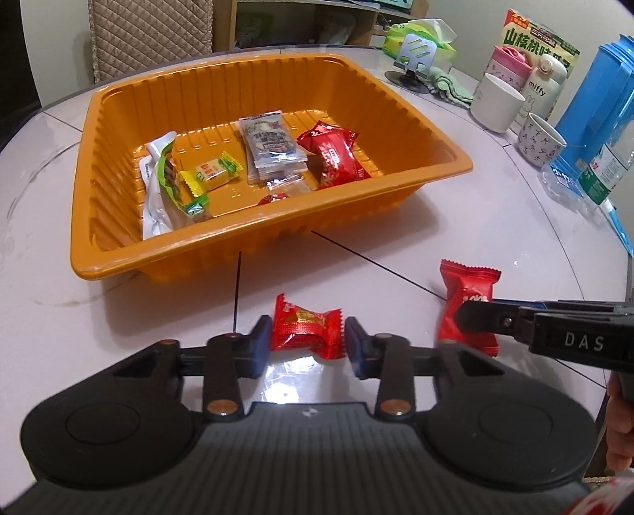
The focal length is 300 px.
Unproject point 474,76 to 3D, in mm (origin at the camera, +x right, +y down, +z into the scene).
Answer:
(705, -749, 959)

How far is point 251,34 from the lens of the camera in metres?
1.038

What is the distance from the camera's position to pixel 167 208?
0.183 meters

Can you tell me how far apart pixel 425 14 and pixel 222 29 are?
0.928m

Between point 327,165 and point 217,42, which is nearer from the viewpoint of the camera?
point 327,165

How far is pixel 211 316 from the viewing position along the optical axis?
174mm

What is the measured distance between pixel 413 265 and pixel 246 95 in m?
0.233

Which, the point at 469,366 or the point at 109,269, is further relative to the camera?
the point at 109,269

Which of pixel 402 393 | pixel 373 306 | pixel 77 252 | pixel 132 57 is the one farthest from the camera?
pixel 132 57

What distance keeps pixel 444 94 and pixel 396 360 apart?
0.518 m

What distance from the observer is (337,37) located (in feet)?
3.406

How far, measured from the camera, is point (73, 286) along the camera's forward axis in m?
0.162

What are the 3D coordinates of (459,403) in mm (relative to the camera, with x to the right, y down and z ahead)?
(35, 36, 56)

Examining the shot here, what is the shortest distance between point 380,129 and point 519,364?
9.82 inches

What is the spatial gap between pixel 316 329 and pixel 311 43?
1.443 metres

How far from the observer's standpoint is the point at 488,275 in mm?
180

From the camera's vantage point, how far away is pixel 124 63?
0.689 m

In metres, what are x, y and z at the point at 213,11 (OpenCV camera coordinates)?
(-0.331, -0.819, 0.722)

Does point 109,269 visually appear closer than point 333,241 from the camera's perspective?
Yes

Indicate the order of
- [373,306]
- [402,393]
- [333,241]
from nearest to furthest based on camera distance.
[402,393]
[373,306]
[333,241]

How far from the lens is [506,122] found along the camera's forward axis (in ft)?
1.276

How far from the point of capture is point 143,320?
6.39 inches

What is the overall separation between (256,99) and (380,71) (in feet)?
1.035
